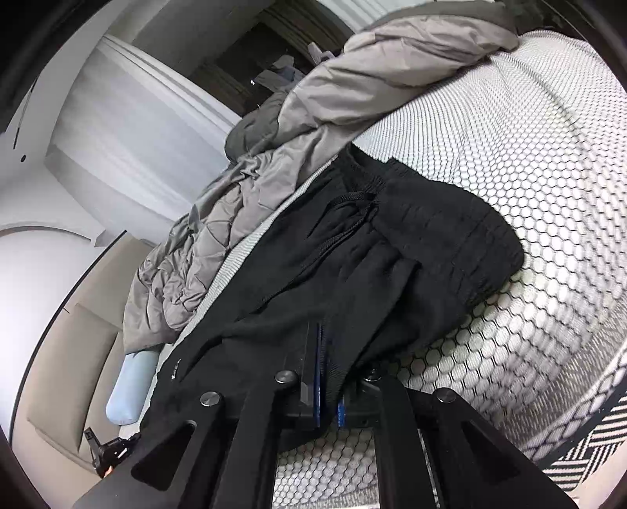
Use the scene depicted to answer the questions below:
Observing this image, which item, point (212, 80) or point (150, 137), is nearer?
point (150, 137)

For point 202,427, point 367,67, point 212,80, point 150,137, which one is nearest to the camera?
point 202,427

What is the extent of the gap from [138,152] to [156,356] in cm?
160.1

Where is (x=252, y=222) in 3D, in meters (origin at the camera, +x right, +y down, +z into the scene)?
(-0.203, -0.135, 0.700)

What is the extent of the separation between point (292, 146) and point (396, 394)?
64.1cm

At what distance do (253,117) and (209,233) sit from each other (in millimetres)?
450

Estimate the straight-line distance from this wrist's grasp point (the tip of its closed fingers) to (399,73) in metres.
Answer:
0.50

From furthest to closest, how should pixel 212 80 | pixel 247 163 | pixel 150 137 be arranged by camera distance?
pixel 212 80, pixel 150 137, pixel 247 163

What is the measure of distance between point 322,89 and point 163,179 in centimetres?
175.1

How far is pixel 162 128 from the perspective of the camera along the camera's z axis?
1.34m

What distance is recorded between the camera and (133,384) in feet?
2.27

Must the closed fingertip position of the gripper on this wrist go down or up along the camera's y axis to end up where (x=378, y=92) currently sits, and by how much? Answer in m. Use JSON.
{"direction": "up", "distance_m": 0.411}

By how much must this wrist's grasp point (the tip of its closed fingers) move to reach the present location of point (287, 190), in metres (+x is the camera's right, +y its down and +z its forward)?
(-0.087, -0.241, 0.486)

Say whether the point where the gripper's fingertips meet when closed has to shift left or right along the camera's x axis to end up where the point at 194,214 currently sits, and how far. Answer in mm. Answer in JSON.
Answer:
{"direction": "left", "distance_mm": 515}

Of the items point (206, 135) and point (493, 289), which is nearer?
point (493, 289)

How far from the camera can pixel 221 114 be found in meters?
1.36

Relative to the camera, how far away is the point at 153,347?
2.898ft

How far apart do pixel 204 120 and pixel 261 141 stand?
115.8 cm

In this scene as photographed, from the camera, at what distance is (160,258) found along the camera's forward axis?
3.143 feet

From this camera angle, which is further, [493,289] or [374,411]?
[493,289]

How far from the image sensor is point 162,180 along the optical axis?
62.81 inches

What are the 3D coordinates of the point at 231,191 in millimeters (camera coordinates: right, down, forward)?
(-298, -260, 753)

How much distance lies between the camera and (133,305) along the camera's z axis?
89.5 centimetres

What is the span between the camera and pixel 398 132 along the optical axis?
35.5cm

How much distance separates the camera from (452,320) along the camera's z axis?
116 millimetres

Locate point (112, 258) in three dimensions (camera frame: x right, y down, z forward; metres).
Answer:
(-1.734, -0.082, 1.467)

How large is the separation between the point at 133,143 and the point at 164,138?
29.8 cm
